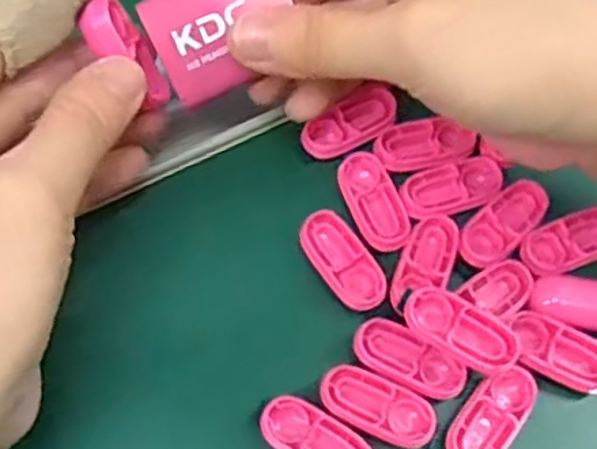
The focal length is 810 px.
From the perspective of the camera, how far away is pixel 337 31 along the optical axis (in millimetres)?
213

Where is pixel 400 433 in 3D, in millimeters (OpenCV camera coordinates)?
(29, 60, 234)

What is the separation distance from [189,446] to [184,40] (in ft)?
0.526

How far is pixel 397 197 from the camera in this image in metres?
0.262

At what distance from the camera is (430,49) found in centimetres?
20.3

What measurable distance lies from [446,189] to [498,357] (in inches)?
2.27

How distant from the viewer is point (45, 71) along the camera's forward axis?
0.729ft

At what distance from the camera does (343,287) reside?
251 millimetres

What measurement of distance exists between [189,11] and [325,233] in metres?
0.080

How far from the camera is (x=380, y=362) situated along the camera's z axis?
241 millimetres

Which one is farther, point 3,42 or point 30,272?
point 3,42

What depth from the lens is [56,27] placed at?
212 millimetres

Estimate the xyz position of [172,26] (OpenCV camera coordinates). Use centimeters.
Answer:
(-3.5, -5.5, 22.4)

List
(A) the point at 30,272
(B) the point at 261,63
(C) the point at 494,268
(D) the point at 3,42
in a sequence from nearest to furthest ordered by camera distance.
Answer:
(A) the point at 30,272 → (D) the point at 3,42 → (B) the point at 261,63 → (C) the point at 494,268

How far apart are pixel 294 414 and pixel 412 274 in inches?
2.23

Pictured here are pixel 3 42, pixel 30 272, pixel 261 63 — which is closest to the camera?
pixel 30 272

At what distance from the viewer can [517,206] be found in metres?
0.265

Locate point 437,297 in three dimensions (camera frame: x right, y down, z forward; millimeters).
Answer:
(41, 21, 239)

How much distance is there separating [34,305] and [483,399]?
131 millimetres

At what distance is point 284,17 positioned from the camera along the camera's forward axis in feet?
0.727

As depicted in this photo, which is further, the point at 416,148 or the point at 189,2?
the point at 416,148

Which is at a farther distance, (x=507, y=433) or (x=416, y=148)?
(x=416, y=148)

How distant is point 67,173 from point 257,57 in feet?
0.209
